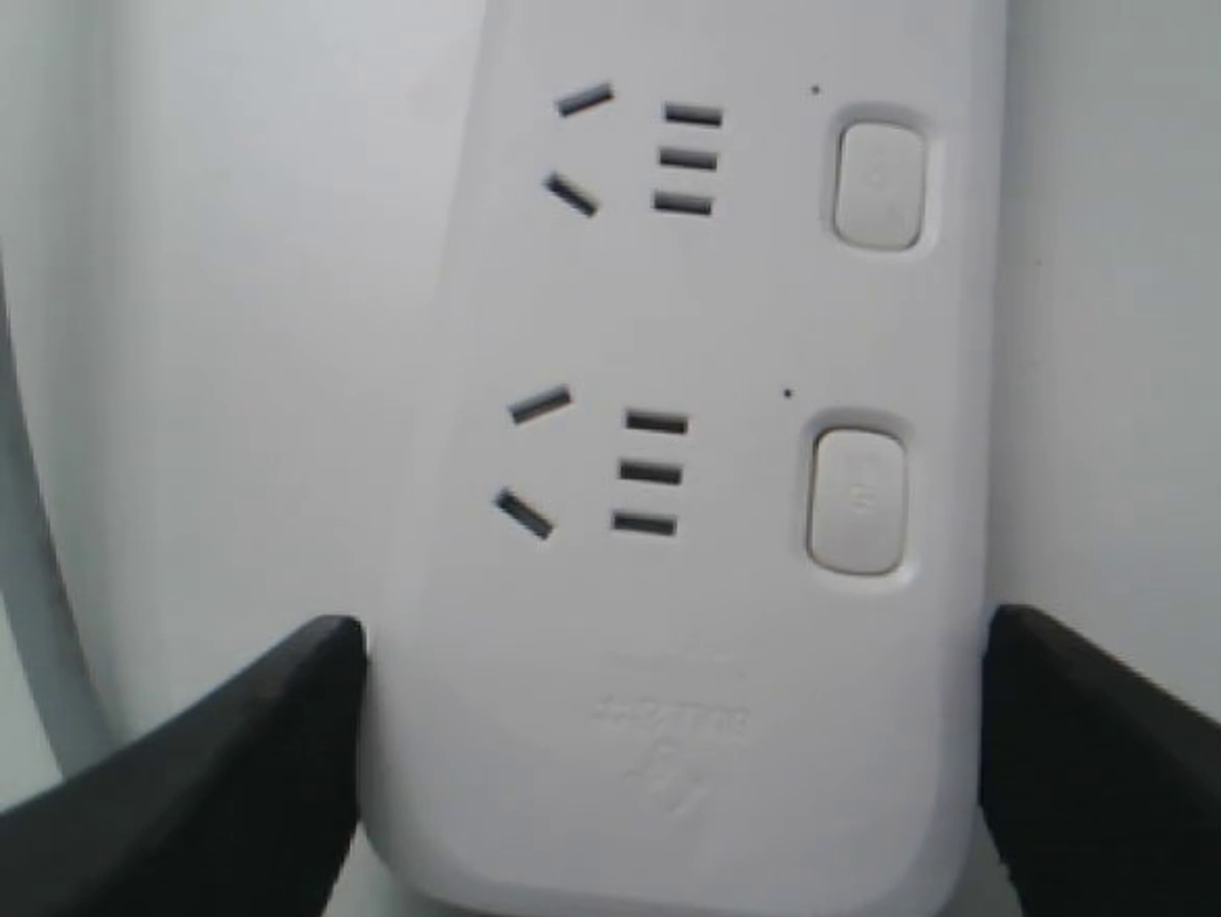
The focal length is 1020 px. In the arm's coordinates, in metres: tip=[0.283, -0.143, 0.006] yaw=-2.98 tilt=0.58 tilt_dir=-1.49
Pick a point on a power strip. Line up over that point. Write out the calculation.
Power strip: pixel (709, 649)
Spot straight below the gripper: (677, 727)
Offset right in the image ≈ 0.002 m
Offset up in the image ≈ 0.009 m
Image right, in the arm's axes = (cos(yaw), sin(yaw)) = (cos(-2.98), sin(-2.98)) = (-0.987, -0.161)
Image up, in the arm's axes = (-sin(yaw), cos(yaw)) = (0.161, -0.987)
Move = offset right × image right + offset up × image up = 0.002 × (-0.987, -0.161) + 0.009 × (0.161, -0.987) = (-0.001, -0.009) m
Target = tip + move = (0.283, -0.143) + (-0.001, -0.009) = (0.282, -0.152) m
Length of the move = √((-0.001)² + (-0.009)²) = 0.009 m
Lined up already (within 0.02 m)? 0.009 < 0.02, so yes
